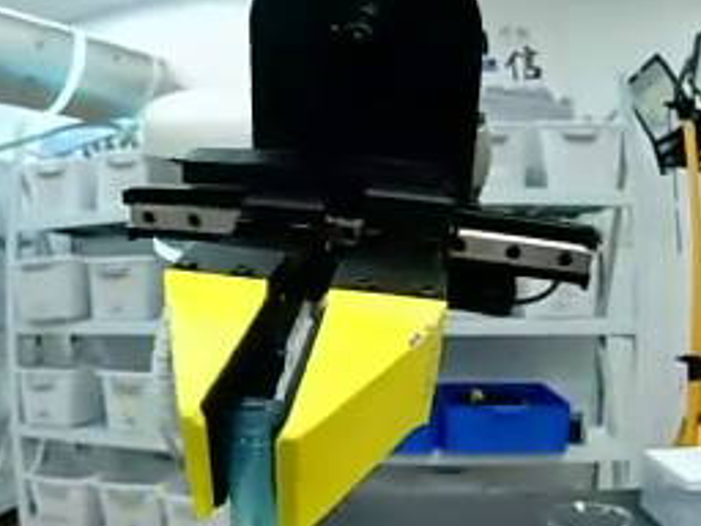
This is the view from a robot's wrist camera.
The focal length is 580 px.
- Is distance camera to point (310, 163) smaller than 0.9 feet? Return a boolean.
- True
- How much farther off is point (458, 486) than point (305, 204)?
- Along the optical axis, point (458, 486) lies beyond point (305, 204) by 6.1 feet.
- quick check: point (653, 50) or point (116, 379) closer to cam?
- Between point (653, 50) and point (116, 379), the lens is nearest to point (116, 379).
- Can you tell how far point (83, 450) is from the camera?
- In camera coordinates, point (83, 450) has a depth of 7.4 feet.
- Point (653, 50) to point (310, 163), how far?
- The 3D distance between point (653, 50) and point (310, 163) comes to 9.2 feet.
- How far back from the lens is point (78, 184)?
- Point (78, 184) has a depth from the camera of 6.9 feet.
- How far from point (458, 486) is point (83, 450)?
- Between point (83, 450) and point (458, 486), the distance is 5.2 feet.
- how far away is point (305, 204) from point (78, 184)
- The straight-line distance between point (78, 184) and point (305, 204) is 7.3 feet.
